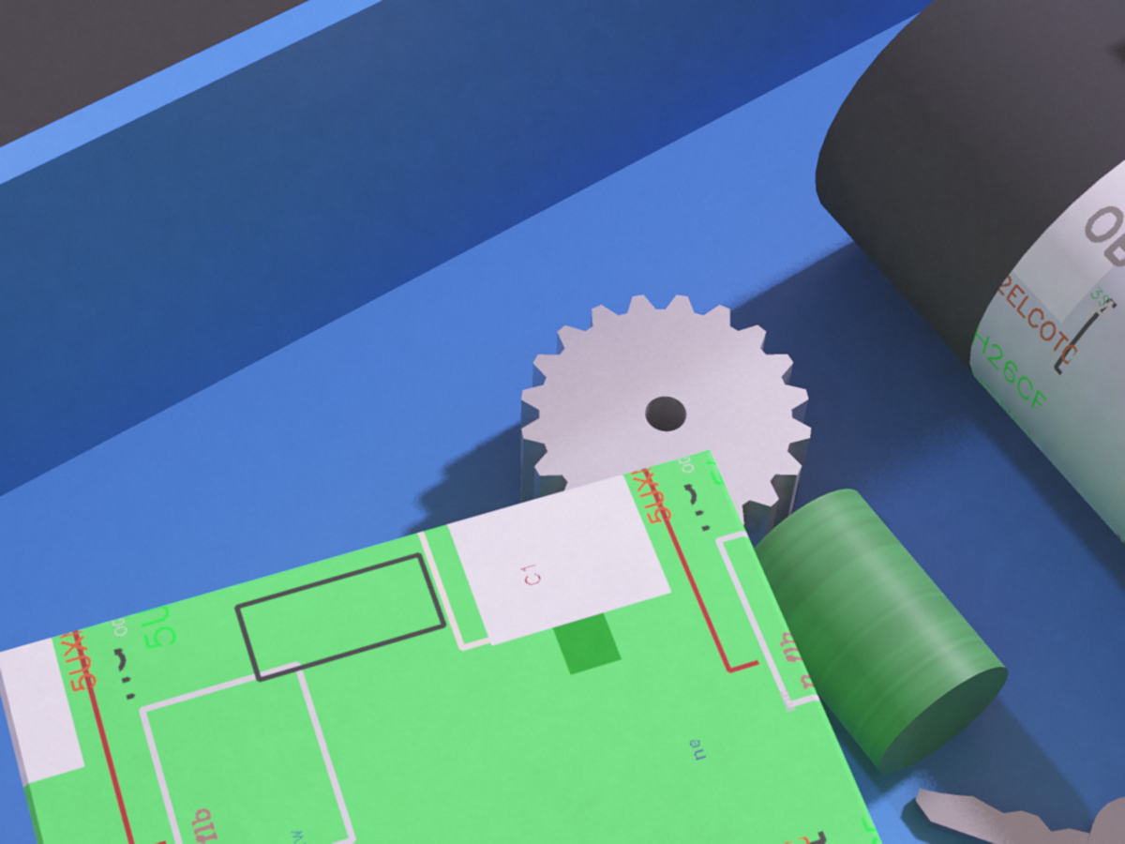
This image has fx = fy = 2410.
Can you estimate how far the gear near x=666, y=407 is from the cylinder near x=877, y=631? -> About 0.050 m.
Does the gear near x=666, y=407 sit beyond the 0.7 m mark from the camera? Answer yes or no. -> No.
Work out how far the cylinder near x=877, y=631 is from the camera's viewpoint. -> About 0.349 m.
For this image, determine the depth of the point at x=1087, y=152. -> About 0.353 m.
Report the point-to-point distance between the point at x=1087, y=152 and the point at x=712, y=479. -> About 0.084 m.
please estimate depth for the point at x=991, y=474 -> About 0.391 m.
